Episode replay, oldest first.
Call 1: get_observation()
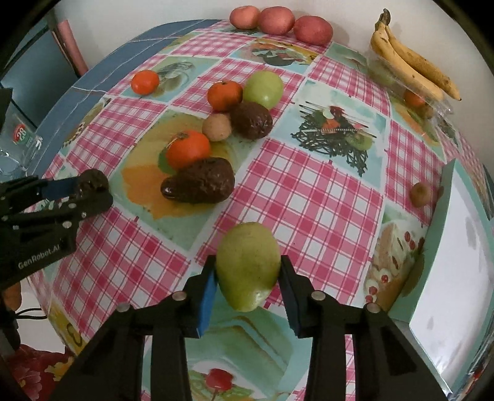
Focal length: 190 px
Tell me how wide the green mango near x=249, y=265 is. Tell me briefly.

About 3.6 cm across.

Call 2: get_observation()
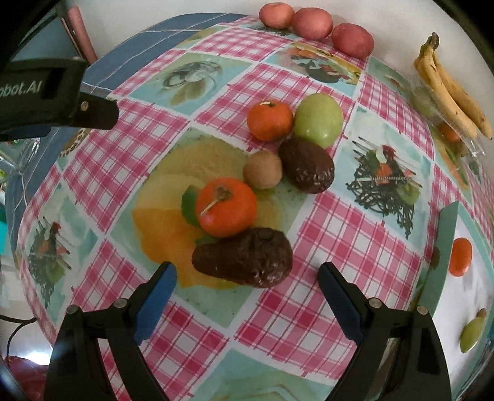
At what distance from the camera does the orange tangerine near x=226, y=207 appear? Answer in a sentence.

It's 9.7 cm away.

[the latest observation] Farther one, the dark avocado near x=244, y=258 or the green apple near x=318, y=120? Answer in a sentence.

My answer is the green apple.

